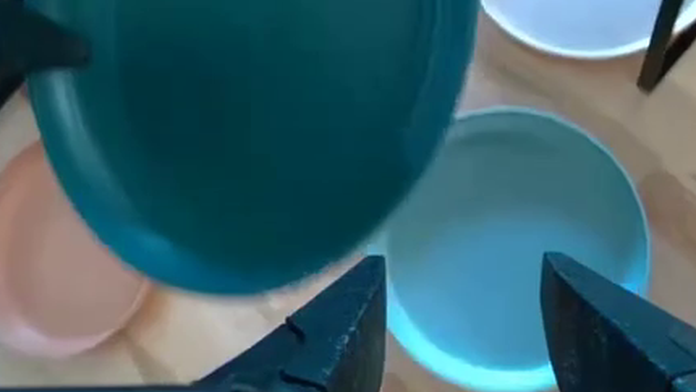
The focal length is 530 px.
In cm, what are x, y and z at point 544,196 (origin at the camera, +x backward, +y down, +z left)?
(-34.7, 0.1, -13.6)

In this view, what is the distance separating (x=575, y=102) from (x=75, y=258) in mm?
426

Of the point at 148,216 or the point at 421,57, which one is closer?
the point at 421,57

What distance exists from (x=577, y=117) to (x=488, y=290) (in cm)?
13.7

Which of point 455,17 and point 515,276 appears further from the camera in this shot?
point 515,276

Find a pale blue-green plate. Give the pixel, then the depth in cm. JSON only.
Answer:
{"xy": [520, 251], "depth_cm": 34.9}

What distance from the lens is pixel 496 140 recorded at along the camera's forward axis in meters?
0.358

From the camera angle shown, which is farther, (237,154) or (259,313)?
(259,313)

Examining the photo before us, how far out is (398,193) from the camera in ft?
0.601

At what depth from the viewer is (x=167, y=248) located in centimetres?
23.5

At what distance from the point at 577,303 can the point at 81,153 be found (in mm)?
229

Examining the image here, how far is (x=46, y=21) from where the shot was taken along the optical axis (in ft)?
0.759

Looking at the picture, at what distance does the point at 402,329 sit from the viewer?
0.361 meters

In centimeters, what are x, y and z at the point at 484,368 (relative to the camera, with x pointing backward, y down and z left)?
(-34.5, 11.6, -9.3)

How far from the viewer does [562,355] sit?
0.287 feet

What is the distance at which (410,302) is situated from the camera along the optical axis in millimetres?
370

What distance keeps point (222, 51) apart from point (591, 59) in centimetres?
24.9

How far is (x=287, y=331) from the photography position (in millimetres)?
72
